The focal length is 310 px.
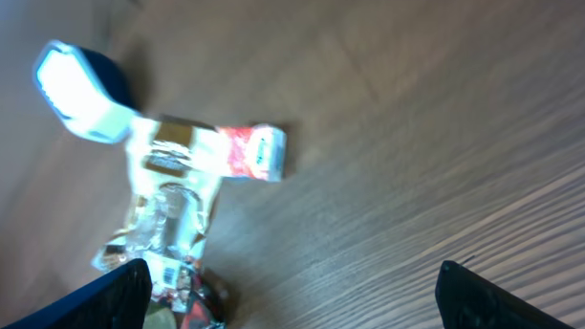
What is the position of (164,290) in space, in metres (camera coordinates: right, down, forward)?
(-0.167, 0.165, 0.407)

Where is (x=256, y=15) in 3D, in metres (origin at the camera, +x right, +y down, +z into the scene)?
(-0.041, -0.171, 0.353)

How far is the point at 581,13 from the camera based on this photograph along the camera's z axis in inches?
8.11

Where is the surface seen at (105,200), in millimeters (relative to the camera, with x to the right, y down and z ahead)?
(-298, 57, 494)

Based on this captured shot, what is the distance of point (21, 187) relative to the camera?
2.188ft

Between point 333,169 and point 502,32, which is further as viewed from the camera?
point 333,169

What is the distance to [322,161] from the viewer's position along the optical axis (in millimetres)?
300

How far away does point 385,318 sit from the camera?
263mm

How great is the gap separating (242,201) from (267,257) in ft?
0.222

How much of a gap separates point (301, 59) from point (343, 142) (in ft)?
0.328

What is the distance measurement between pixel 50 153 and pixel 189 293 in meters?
0.450

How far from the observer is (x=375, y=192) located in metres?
0.273

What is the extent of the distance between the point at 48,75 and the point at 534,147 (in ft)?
1.874

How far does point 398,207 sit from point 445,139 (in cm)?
6.7

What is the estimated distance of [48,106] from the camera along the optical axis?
1.843 feet

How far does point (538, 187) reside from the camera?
0.700ft

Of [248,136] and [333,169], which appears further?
[248,136]

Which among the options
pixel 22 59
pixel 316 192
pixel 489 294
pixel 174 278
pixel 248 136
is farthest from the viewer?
pixel 22 59

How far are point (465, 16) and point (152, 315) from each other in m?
0.492

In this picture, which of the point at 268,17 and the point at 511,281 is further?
the point at 268,17

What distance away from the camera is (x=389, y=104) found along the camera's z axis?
270mm

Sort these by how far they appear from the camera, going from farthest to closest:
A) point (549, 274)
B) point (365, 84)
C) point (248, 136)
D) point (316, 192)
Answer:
point (248, 136), point (316, 192), point (365, 84), point (549, 274)

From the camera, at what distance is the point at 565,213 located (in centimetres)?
20.6
